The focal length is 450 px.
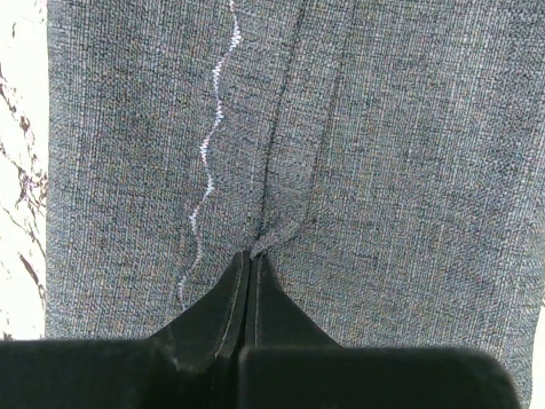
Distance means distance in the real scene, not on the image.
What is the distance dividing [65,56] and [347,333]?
0.421 ft

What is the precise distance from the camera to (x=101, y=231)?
148mm

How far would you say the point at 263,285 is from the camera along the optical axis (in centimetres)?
11.0

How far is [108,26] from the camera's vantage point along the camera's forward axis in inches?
5.10

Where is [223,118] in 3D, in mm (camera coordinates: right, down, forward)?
(-15, -26, 138)

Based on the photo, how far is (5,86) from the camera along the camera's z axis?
14.9 centimetres

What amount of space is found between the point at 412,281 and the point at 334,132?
0.057 metres

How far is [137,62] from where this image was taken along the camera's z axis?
133 millimetres

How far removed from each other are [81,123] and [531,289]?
0.496ft

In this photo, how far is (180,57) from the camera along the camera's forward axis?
133 mm

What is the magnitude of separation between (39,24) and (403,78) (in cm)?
11.7

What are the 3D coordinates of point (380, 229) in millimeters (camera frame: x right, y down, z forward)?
(36, 8, 149)

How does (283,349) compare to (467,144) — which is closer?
(283,349)

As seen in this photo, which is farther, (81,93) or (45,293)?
(45,293)

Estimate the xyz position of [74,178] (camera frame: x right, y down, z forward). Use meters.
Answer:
(-0.064, -0.008, 0.144)

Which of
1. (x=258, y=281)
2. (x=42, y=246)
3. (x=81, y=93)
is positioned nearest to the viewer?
(x=258, y=281)

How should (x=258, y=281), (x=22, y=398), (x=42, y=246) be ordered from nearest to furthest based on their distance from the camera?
(x=22, y=398) < (x=258, y=281) < (x=42, y=246)

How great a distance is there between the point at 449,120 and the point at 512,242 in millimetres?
43

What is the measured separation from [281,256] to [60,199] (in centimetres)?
7.6

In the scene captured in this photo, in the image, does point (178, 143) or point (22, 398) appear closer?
point (22, 398)

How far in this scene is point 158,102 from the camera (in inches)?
5.39

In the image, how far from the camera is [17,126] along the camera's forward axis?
15.2cm

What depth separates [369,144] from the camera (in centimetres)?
14.4
